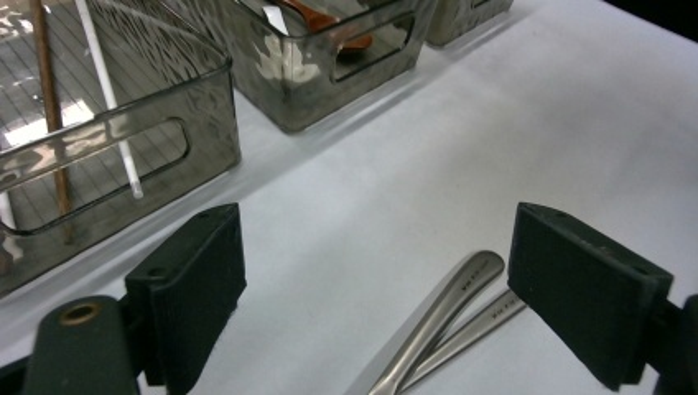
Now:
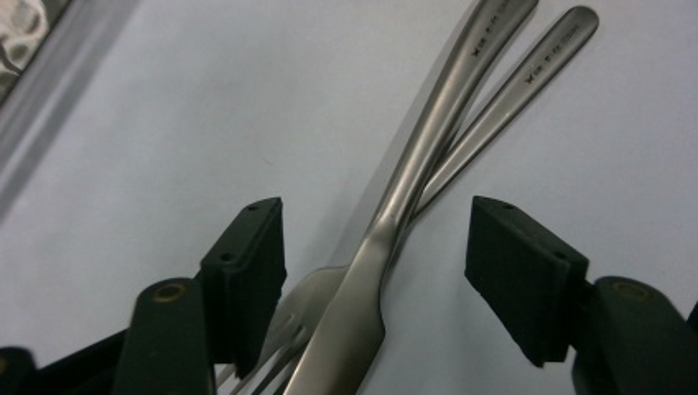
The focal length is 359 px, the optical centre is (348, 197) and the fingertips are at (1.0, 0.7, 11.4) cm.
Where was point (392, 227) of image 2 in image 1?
[392, 389]
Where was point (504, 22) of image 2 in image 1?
[482, 275]
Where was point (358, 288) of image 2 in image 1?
out of view
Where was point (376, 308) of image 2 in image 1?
out of view
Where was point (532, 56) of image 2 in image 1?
[497, 301]
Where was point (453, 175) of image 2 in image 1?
[437, 365]
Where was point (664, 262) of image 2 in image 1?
out of view
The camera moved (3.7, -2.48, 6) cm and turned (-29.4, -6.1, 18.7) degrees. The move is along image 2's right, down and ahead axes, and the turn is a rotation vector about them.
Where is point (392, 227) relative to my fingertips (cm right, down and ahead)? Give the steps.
Same point in image 1: (392, 389)
Lens distortion: small
With the camera's turn undone = (392, 389) rotated by (29.4, 6.1, -18.7) degrees = (451, 166)
Shift in y = 166 - 227 = -61 px
Pixels from centre = 166 - 197 = -31 px
Depth = (focal length × move down - pixels from centre × move ahead) / shift = (359 × (-2.48) - (-31) × 6) / (-61) = (-890.32 - (-186)) / (-61) = -704.32 / (-61) = 11.5 cm
Right of the camera = (x - centre x) × depth / focal length = (392 - 348) × 11.5 / 359 = 1.4 cm
Down from the camera = (y - centre y) × depth / focal length = (227 - 197) × 11.5 / 359 = 1.0 cm
Offset = (right, down, depth) - fingertips = (1.4, 1.0, 11.5) - (1.0, 0.7, 11.4) = (0.4, 0.3, 0.1) cm
Would the fingertips close on that exact spot? yes
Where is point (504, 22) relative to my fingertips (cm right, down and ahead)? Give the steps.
Same point in image 1: (482, 275)
Lens distortion: small
With the camera's turn undone = (482, 275) rotated by (29.4, 6.1, -18.7) degrees = (525, 28)
Shift in x = 525 - 504 = 21 px
Pixels from centre = 525 - 348 = 177 px
Depth = (focal length × move right - pixels from centre × move ahead) / shift = (359 × 3.7 - 177 × 6) / 21 = (1328.3 - 1062) / 21 = 266.3 / 21 = 12.7 cm
Right of the camera = (x - centre x) × depth / focal length = (504 - 348) × 12.7 / 359 = 5.5 cm
Down from the camera = (y - centre y) × depth / focal length = (22 - 197) × 12.7 / 359 = -6.2 cm
Offset = (right, down, depth) - fingertips = (5.5, -6.2, 12.7) - (1.0, 0.7, 11.4) = (4.5, -6.9, 1.3) cm
Would the fingertips close on that exact spot? no
